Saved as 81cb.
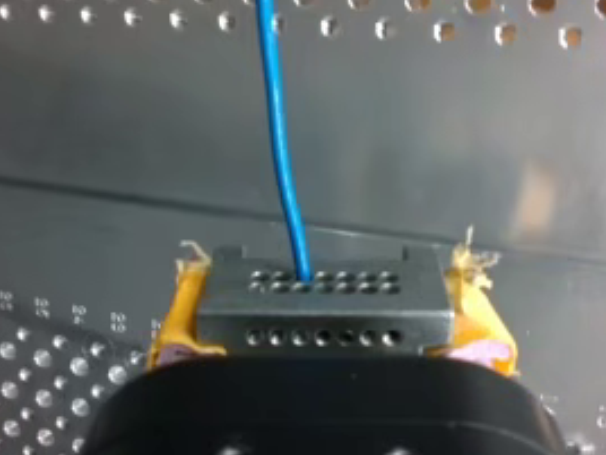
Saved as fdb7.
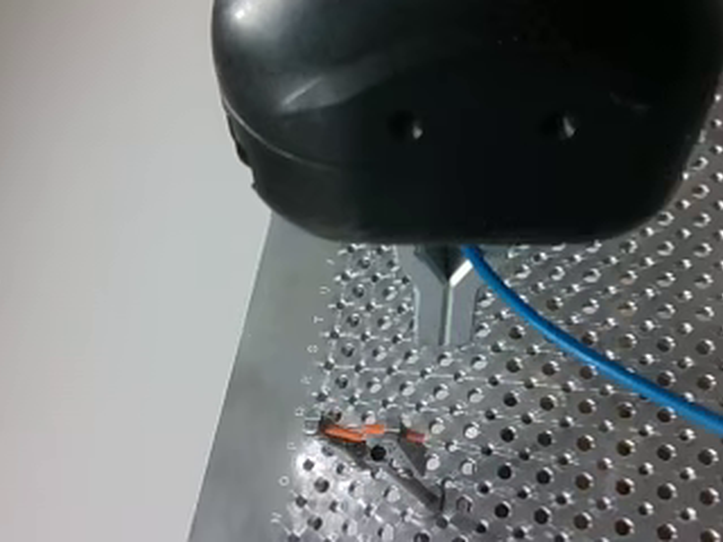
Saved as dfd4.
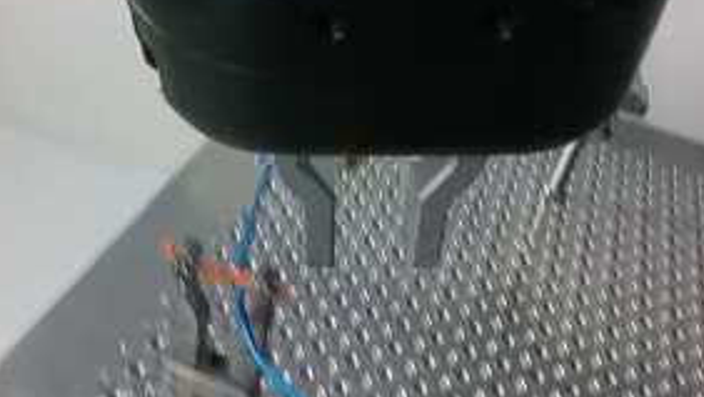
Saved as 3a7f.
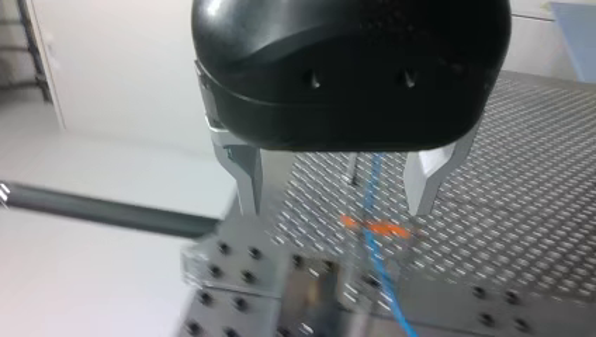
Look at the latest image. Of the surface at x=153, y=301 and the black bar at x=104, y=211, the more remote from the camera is the surface at x=153, y=301.
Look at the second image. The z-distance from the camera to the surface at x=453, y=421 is 0.382 m.
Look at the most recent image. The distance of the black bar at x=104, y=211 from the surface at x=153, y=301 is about 0.789 m.
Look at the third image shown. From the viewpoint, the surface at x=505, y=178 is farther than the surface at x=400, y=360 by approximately 0.163 m.
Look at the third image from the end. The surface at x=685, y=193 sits 0.408 m from the camera.
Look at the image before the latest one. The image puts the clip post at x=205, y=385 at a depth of 0.243 m.
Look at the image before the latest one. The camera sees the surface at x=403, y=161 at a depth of 0.582 m.
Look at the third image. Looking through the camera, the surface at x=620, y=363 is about 0.460 m away.
